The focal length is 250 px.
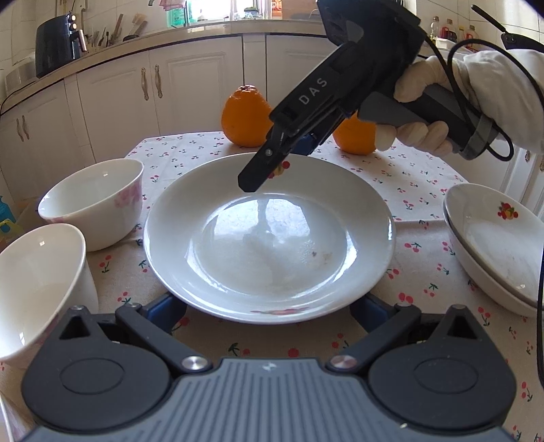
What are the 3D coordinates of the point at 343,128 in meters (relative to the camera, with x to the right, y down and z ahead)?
(0.107, -0.145, 0.336)

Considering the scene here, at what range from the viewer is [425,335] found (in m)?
0.079

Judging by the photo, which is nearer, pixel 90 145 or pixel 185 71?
pixel 185 71

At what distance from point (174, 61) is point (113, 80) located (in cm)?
28.2

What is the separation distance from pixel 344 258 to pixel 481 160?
36.11 inches

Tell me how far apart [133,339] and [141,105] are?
1081mm

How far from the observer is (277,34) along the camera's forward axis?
2.445 ft

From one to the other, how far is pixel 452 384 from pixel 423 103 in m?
0.190

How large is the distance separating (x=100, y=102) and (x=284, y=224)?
3.647 ft

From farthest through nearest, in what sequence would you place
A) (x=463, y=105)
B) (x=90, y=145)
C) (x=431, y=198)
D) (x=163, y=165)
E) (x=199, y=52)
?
(x=90, y=145) > (x=199, y=52) > (x=163, y=165) > (x=431, y=198) > (x=463, y=105)

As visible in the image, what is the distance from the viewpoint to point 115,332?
0.256 feet

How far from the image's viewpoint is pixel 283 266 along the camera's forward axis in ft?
0.567

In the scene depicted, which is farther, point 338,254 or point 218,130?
point 218,130

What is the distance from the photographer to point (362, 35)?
133 millimetres

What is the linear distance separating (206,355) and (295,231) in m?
0.113

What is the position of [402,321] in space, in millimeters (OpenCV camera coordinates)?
(48, 34, 79)

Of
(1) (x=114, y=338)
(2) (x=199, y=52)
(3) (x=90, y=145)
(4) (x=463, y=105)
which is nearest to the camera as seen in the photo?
(1) (x=114, y=338)

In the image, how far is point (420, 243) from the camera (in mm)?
201

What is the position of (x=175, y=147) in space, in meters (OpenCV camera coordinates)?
(-0.154, -0.134, 0.382)

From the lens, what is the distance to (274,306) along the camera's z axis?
0.471 feet

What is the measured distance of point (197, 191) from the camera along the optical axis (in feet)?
0.679

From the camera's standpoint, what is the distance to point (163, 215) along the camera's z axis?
175 millimetres

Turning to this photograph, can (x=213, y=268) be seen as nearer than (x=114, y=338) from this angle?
No
